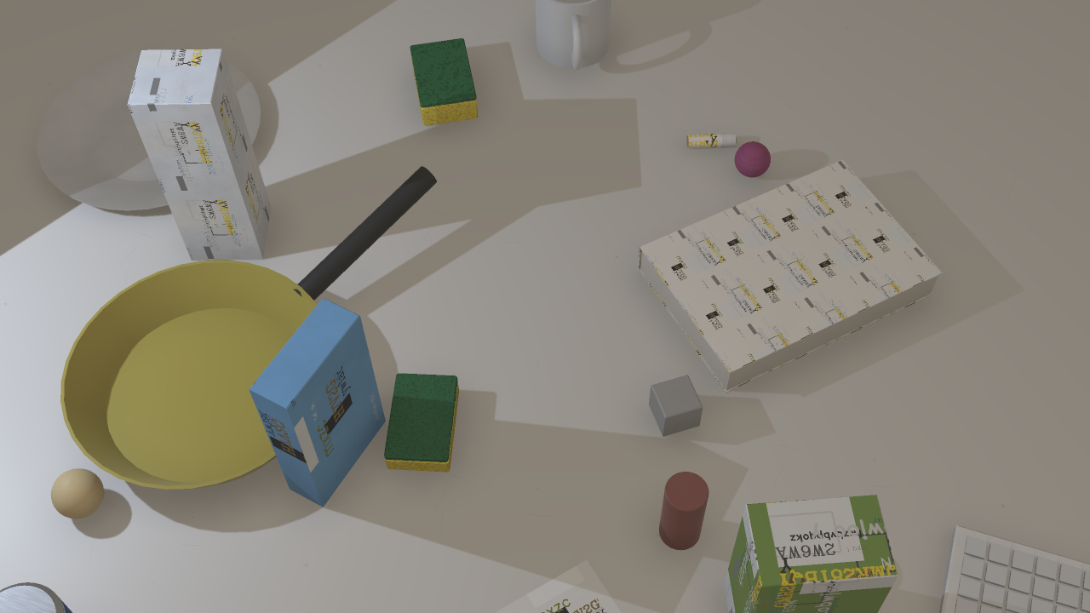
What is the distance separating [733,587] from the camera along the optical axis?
0.974 metres

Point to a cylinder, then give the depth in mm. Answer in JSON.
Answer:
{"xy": [683, 510], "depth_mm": 978}

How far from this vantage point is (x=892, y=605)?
1.010 metres

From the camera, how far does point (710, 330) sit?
112.4 cm

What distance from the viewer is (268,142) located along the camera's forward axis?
131.2 centimetres

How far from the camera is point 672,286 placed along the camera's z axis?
1.153m

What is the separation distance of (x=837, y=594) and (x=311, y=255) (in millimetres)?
614

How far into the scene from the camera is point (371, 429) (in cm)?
109.3

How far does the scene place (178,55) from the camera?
1076 millimetres

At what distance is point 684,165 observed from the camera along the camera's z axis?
128.5 cm

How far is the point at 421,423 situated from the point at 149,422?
0.250 metres

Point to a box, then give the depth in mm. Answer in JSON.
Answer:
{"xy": [320, 401], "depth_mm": 975}

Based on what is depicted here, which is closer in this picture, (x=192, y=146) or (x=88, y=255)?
(x=192, y=146)

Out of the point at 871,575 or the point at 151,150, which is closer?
the point at 871,575

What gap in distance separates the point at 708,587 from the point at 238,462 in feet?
1.387

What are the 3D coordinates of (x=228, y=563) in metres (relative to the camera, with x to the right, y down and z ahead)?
(-0.266, 0.216, 1.039)

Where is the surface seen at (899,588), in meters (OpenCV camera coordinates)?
(0.293, 0.233, 1.018)

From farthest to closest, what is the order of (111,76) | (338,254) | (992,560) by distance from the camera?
(111,76)
(338,254)
(992,560)

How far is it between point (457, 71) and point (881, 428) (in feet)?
1.894
